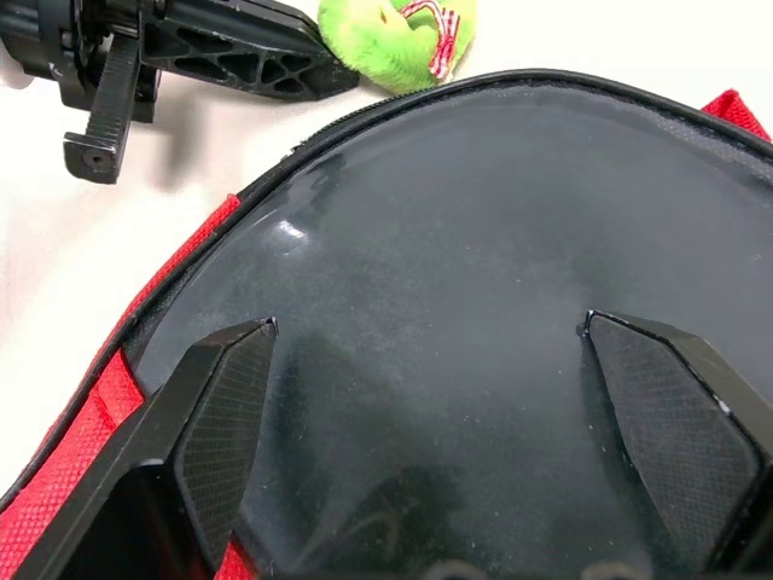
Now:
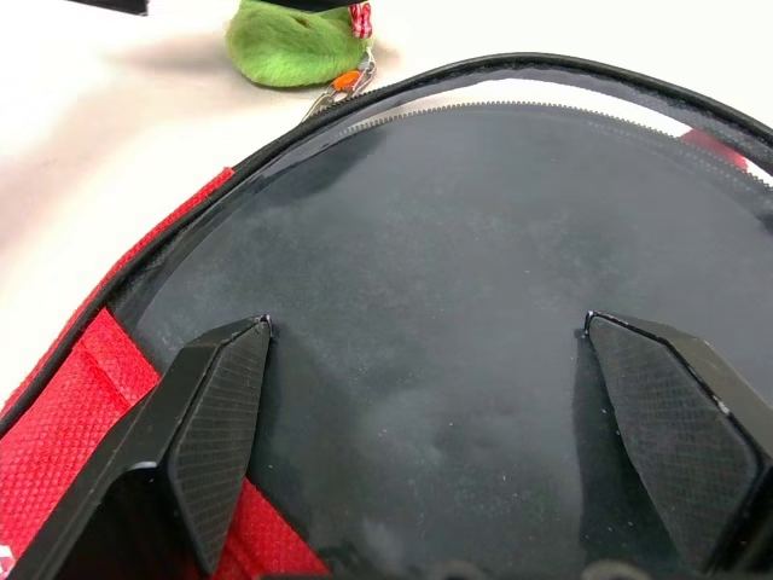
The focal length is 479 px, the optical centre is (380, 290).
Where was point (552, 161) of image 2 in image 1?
[553, 159]
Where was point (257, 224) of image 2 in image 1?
[263, 249]
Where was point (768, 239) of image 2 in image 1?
out of view
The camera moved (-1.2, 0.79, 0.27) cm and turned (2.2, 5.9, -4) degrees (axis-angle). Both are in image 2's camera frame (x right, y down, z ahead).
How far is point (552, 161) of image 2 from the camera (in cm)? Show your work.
Match in image 1: (553, 159)
Lens distortion: small
Without the rotation = (553, 159) rotated by (-2.2, -5.9, 4) degrees = (505, 193)
Shift in x = 505 - 552 = -47 px
Pixels from centre = 505 - 380 = 125 px
Depth = (focal length × move right - pixels from centre × move ahead) / shift = (479 × (-1.2) - 125 × 0.27) / (-47) = (-574.8 - 33.75) / (-47) = -608.55 / (-47) = 12.9 cm
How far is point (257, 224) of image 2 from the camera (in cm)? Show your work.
Match in image 1: (263, 249)
Lens distortion: small
Without the rotation = (263, 249) rotated by (-2.2, -5.9, 4) degrees = (212, 256)
Shift in x = 212 - 257 = -45 px
Pixels from centre = 212 - 380 = -168 px
Depth = (focal length × move right - pixels from centre × move ahead) / shift = (479 × (-1.2) - (-168) × 0.27) / (-45) = (-574.8 - (-45.36)) / (-45) = -529.44 / (-45) = 11.8 cm
